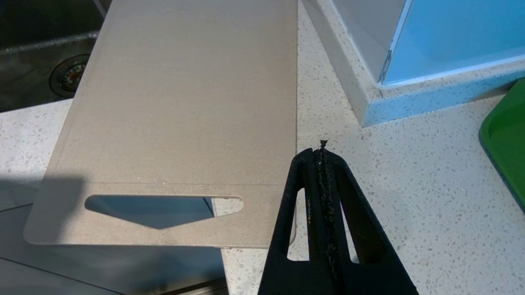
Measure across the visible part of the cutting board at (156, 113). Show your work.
True size ≈ 25.4 cm
Opposite edges: (68, 112), (295, 117)
Size in the image = √((295 - 68)² + (117 - 112)²) = 227 px
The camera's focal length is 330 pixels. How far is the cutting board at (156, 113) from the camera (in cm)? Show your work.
Depth = focal length · true size / size in the image = 330 · 25.4 / 227 = 36.9 cm
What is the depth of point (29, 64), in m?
0.693
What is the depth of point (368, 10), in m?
0.296
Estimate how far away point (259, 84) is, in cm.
37.7
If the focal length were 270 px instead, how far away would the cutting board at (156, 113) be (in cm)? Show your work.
Depth = focal length · true size / size in the image = 270 · 25.4 / 227 = 30.2 cm
